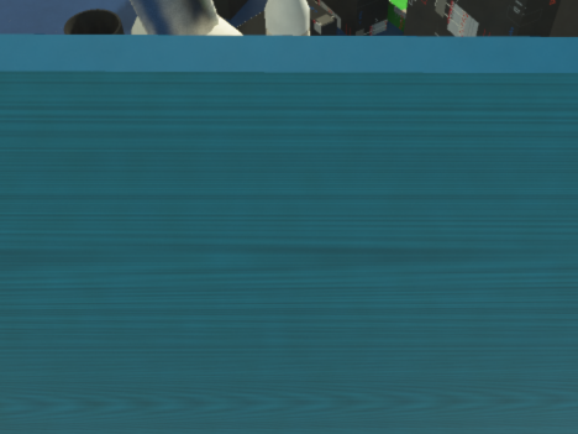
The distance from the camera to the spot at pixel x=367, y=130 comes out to 9.8 inches.
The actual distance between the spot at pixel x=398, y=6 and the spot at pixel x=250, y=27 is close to 9.5 inches.
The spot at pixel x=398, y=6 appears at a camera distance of 42.0 inches.
